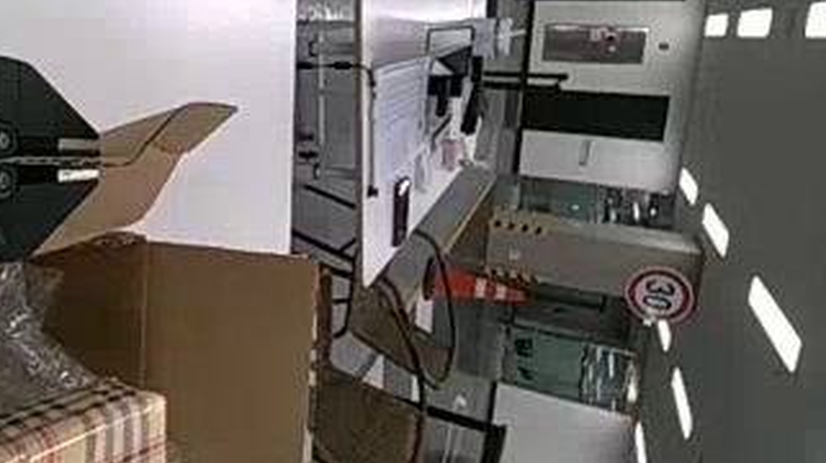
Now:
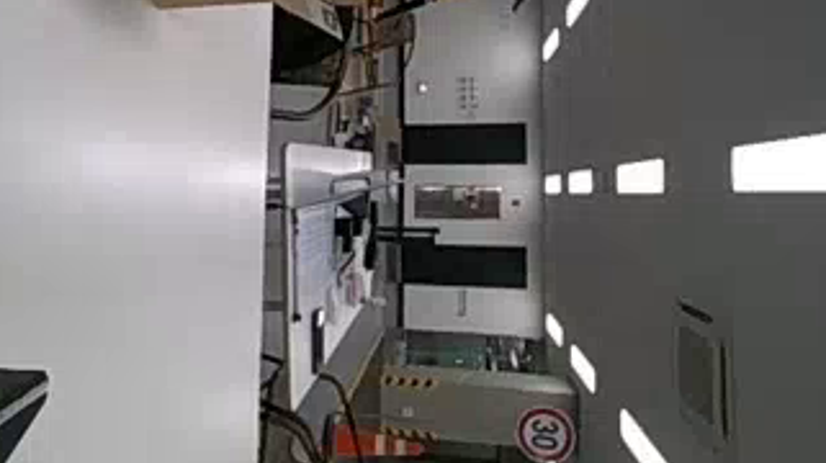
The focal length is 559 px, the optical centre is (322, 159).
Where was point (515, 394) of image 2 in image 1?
[632, 249]
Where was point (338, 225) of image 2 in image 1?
[432, 83]
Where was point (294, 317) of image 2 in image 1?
[369, 191]
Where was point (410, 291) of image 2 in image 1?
[529, 138]
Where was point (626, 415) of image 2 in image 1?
[758, 283]
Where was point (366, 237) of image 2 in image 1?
[466, 98]
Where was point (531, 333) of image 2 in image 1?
[660, 187]
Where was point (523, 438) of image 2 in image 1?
[634, 296]
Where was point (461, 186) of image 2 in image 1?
[601, 26]
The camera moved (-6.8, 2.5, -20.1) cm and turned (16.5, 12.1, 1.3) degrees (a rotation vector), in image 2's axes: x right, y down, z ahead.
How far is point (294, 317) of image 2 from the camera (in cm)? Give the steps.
Same point in image 1: (369, 191)
Lens distortion: small
With the camera's turn undone = (369, 191) rotated by (-16.5, -12.1, -1.3) degrees = (252, 361)
Parallax in y = 361 - 317 = 44 px
Pixels from centre = 361 - 159 = 202 px
Depth = (focal length · move down - pixels from centre · move ahead) / parallax = (559 · 2.5 - 202 · (-20.1)) / 44 = (1397.5 - (-4060.2)) / 44 = 5457.7 / 44 = 124.0 cm
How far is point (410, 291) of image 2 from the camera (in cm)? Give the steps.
Same point in image 1: (529, 138)
Lens distortion: small
With the camera's turn undone = (529, 138) rotated by (-16.5, -12.1, -1.3) degrees = (407, 296)
Parallax in y = 296 - 291 = 5 px, too small to triangulate
Depth ≈ 982.8 cm
